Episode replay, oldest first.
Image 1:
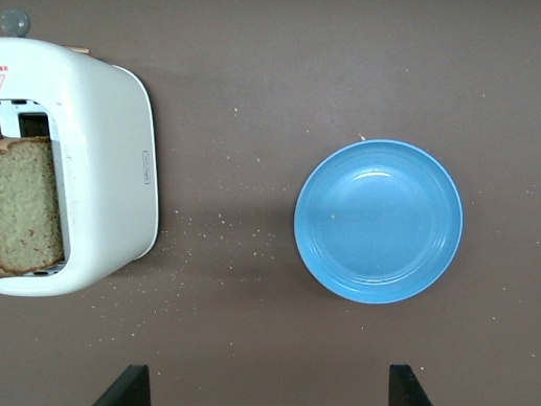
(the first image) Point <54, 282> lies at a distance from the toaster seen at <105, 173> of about 10.5 centimeters.
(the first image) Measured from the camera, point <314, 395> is 53.7 centimeters away.
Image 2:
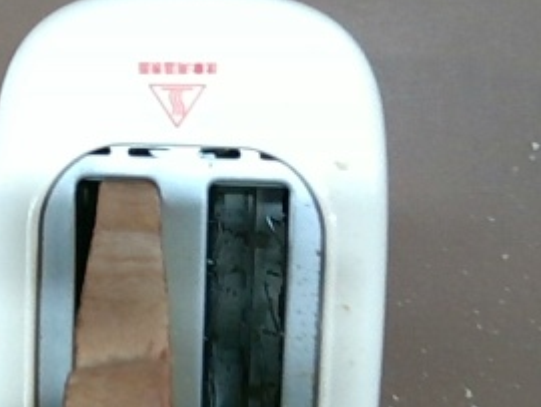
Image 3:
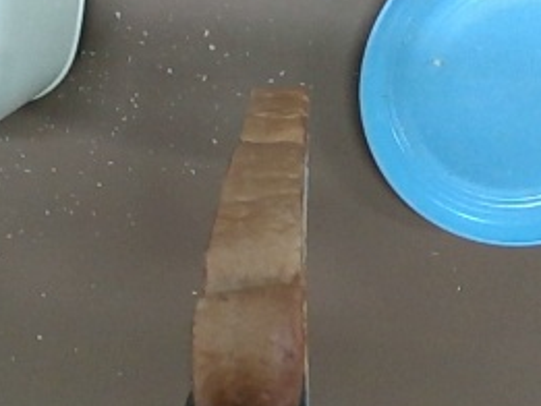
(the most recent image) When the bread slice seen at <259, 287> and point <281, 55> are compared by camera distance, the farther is point <281, 55>.
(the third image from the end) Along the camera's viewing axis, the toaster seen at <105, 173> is 37.3 centimeters out.
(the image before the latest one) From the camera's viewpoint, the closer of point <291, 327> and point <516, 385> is point <291, 327>.
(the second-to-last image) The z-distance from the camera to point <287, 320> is 24.6 centimeters.
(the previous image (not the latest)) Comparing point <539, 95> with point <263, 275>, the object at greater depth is point <539, 95>.
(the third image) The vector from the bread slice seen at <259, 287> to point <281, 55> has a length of 36.0 centimeters.
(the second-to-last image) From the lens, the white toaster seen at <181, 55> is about 23.2 centimeters away.
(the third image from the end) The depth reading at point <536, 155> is 47.1 centimeters.
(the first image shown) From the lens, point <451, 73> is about 46.6 centimeters away.
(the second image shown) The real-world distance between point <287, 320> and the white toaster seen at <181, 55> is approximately 8.8 centimeters.
